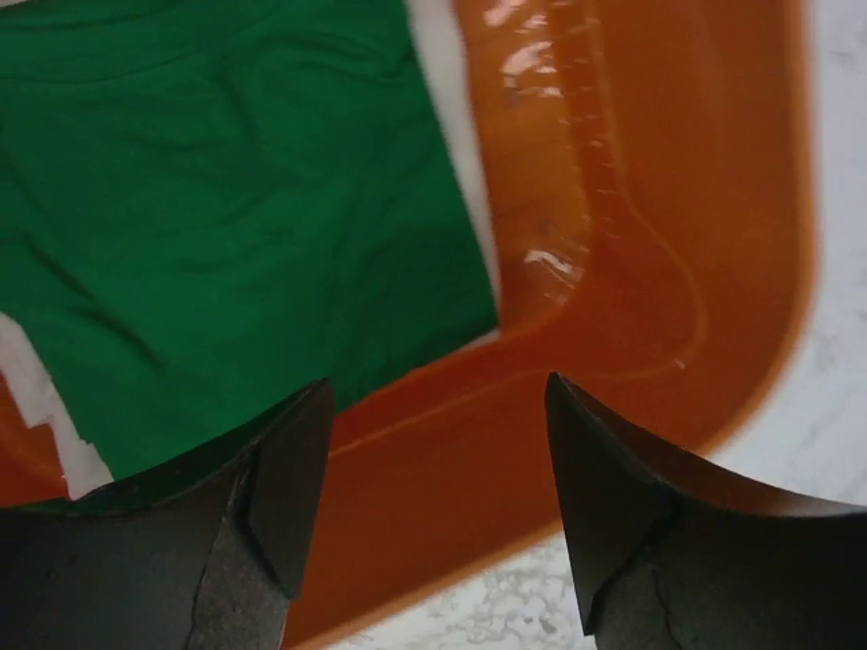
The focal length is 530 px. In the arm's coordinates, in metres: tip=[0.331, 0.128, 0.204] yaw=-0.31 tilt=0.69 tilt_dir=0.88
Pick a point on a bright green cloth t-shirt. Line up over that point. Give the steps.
Bright green cloth t-shirt: pixel (236, 226)
Where the gripper would land: (362, 304)
Gap right in the picture: about -0.058 m
Gap up in the picture: about 0.040 m
Picture right, in the arm's axes = (cos(yaw), sin(yaw)) = (cos(-0.31), sin(-0.31)) = (0.952, -0.305)
Picture up, in the arm's axes = (-sin(yaw), cos(yaw)) = (0.305, 0.952)
Move = gap right * picture right + gap up * picture up = -0.058 * (0.952, -0.305) + 0.040 * (0.305, 0.952) = (-0.043, 0.056) m
New position = tip + move = (0.331, 0.128) + (-0.043, 0.056) = (0.288, 0.184) m
Distance to move = sqrt((-0.043)^2 + 0.056^2) = 0.071 m
Already lined up (within 0.02 m)? 0.071 >= 0.02, so no
